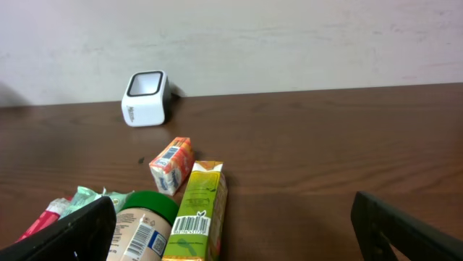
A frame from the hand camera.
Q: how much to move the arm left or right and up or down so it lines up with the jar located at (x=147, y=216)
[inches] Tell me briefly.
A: The offset is 3.1in to the left and 3.8in down.
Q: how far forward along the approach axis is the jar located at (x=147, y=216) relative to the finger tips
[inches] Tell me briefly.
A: 3.8in more.
